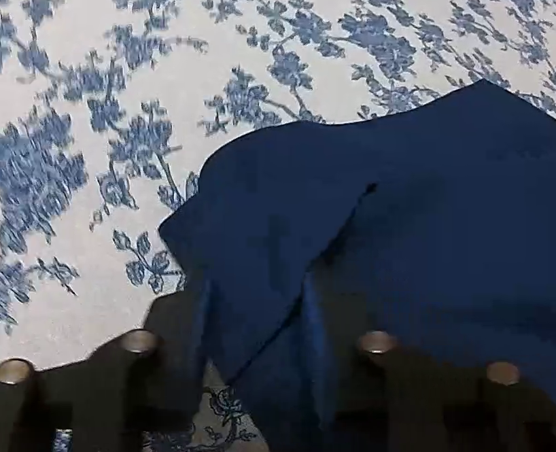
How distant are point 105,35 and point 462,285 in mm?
232

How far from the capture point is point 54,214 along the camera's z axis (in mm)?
157

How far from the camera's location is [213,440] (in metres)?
0.133

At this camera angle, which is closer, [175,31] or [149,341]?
[149,341]

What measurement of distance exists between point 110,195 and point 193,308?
0.297ft

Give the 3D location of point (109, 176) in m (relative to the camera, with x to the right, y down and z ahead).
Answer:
(-0.073, -0.020, 0.172)

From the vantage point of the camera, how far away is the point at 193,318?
9.5cm

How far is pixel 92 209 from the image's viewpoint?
0.531 ft

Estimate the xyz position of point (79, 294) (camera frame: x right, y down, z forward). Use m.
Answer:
(-0.073, 0.027, 0.143)

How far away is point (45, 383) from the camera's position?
0.073m

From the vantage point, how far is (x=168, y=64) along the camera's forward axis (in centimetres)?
21.6

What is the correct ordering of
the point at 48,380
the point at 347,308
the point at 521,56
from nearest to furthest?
1. the point at 48,380
2. the point at 347,308
3. the point at 521,56

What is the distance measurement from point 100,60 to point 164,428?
20.2 cm

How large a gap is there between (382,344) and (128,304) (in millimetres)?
98

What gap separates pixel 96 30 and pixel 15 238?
143mm

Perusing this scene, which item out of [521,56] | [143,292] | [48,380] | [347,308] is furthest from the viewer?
[521,56]

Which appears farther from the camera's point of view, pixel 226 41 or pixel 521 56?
pixel 521 56

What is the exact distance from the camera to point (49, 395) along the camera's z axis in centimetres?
7.0

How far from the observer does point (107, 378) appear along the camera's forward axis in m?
0.072

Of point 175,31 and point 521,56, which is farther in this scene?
point 521,56

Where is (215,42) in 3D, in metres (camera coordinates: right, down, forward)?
(-0.037, -0.109, 0.233)

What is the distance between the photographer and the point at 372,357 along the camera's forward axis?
0.263 feet

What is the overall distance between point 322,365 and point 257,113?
0.504 ft
